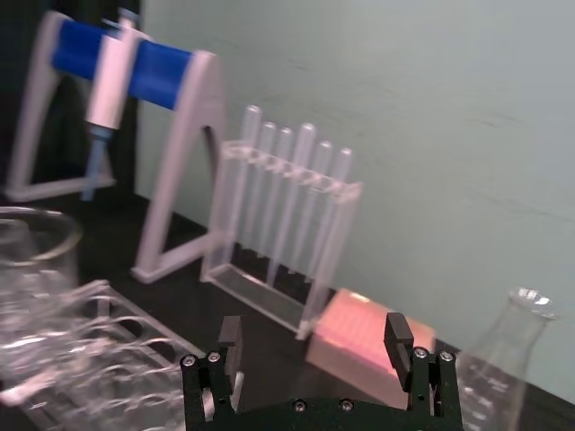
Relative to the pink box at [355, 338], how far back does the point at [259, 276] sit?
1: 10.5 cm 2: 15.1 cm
2: 15.1 cm
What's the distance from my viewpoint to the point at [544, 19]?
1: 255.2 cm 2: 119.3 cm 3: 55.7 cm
3: 55.7 cm
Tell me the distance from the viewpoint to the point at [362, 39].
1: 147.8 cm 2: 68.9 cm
2: 68.9 cm
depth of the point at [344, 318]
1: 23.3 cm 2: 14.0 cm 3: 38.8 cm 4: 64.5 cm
3: 38.8 cm
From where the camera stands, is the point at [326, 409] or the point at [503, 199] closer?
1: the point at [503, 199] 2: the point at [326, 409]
2: the point at [326, 409]
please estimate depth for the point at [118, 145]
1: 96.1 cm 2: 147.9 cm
1: 96.1 cm
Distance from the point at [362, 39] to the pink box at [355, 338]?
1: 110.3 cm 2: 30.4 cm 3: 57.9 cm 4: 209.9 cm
3: 57.9 cm
